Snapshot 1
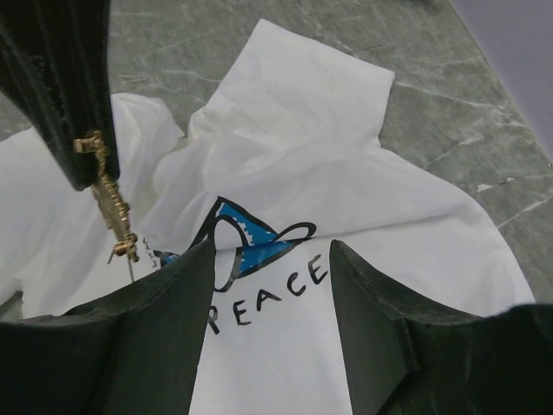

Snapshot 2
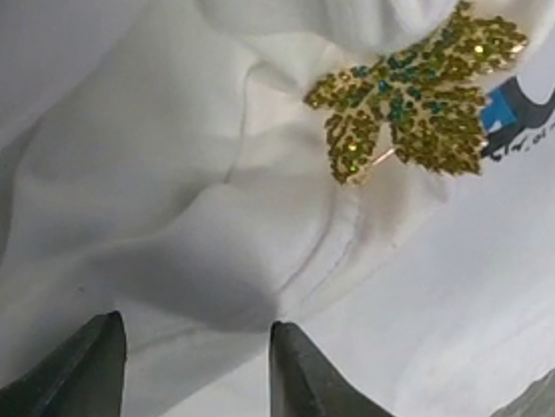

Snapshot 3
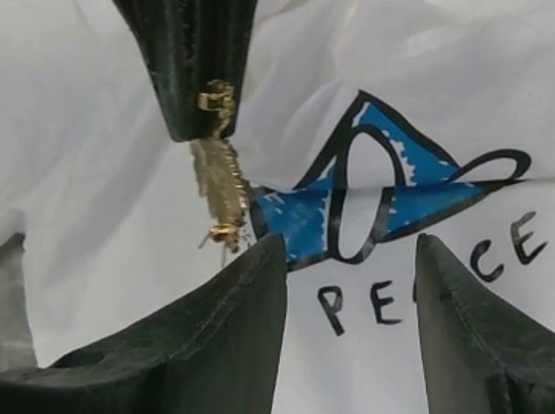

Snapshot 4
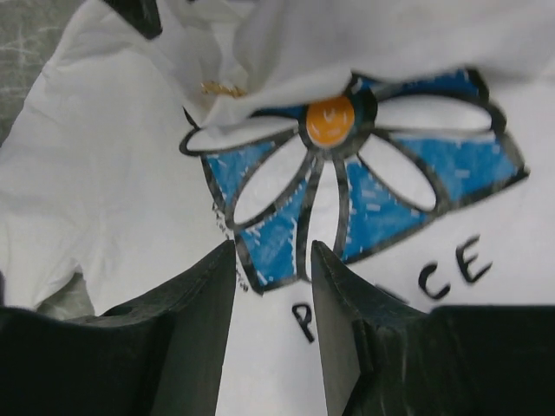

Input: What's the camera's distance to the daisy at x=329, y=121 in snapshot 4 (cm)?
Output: The depth is 25.4 cm.
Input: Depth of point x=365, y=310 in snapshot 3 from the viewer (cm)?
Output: It's about 34.3 cm away.
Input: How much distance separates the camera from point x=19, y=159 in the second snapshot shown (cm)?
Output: Depth: 13.5 cm.
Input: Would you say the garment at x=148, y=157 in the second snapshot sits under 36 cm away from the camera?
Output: yes
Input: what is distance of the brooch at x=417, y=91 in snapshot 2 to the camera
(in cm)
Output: 15.6 cm from the camera.
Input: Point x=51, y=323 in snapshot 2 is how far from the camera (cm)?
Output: Roughly 15.1 cm from the viewpoint.
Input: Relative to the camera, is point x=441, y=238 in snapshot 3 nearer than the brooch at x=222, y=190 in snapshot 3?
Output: no
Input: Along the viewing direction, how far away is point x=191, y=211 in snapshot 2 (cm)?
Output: I'd estimate 15.3 cm.
